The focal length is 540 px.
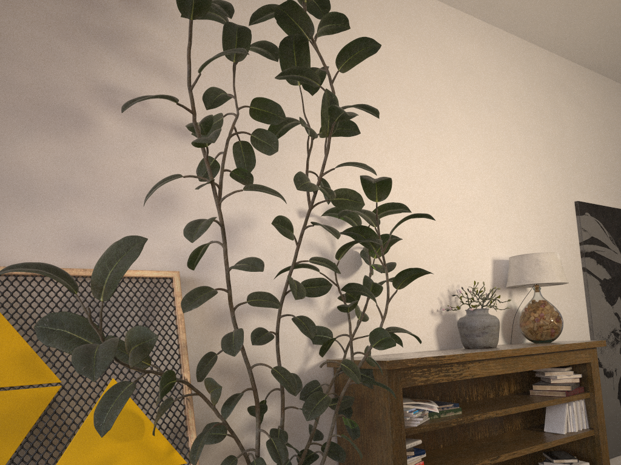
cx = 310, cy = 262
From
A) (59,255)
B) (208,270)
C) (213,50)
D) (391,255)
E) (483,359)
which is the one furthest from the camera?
(391,255)

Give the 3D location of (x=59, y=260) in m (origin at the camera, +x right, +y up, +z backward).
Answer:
(-0.99, 0.01, -2.11)

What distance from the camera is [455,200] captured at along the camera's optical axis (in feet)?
11.6

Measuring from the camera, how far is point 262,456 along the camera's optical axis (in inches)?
98.0

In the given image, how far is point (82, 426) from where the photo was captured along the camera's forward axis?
1.90m

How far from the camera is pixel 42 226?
6.85 feet

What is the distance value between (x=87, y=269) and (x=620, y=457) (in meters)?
4.25

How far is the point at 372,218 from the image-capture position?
239 centimetres

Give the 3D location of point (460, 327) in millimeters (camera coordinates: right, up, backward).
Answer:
(892, -388, -3191)

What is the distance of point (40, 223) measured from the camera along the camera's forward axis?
209 centimetres

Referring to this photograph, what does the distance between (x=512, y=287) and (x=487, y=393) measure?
78cm

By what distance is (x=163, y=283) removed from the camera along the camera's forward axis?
2.26m

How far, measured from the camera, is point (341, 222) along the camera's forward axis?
2950 millimetres

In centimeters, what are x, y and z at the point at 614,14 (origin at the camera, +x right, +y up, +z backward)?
(225, 184, -398)

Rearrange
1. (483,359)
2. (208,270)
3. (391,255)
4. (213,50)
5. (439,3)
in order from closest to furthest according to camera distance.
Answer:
(208,270) → (213,50) → (483,359) → (391,255) → (439,3)

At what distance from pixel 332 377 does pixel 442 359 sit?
1.87 feet

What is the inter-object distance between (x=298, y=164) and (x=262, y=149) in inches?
34.6

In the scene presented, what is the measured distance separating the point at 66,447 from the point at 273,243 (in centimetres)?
126

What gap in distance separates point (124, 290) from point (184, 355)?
13.9 inches

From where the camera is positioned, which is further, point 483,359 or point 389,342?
point 483,359

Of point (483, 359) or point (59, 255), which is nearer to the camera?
point (59, 255)

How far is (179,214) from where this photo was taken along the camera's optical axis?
7.93ft

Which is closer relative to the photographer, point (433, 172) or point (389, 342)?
point (389, 342)
